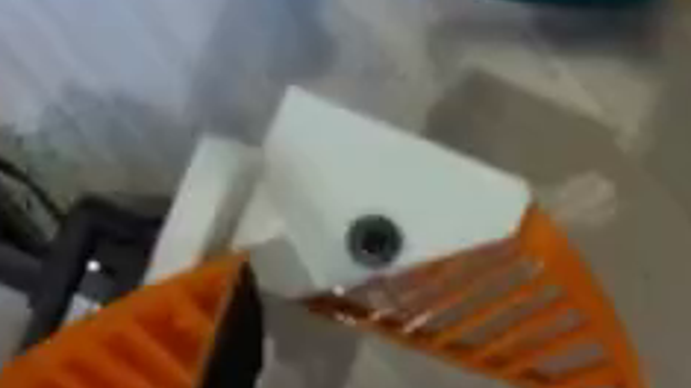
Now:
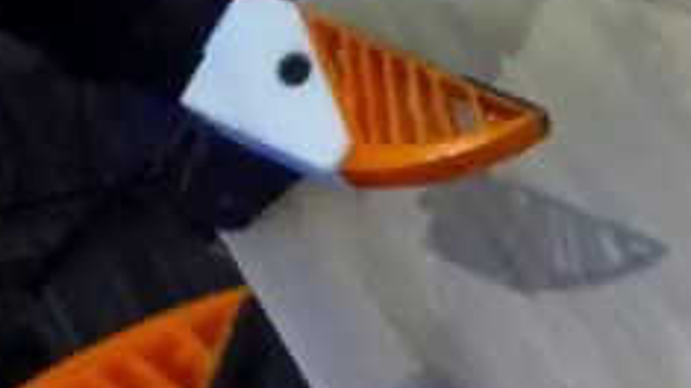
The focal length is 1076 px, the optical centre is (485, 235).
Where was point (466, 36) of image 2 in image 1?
hidden
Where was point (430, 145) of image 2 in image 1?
out of view
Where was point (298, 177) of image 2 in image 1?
out of view
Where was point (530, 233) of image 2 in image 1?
out of view
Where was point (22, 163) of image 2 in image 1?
out of view
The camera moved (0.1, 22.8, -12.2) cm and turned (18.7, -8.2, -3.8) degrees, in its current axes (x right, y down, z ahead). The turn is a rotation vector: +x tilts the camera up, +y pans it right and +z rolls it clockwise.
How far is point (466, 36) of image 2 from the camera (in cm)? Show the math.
Match in image 1: hidden, so can't triangulate
Estimated depth ≈ 49.9 cm
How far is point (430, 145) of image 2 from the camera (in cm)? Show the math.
Match in image 1: out of view, so can't triangulate
Estimated depth ≈ 29.6 cm
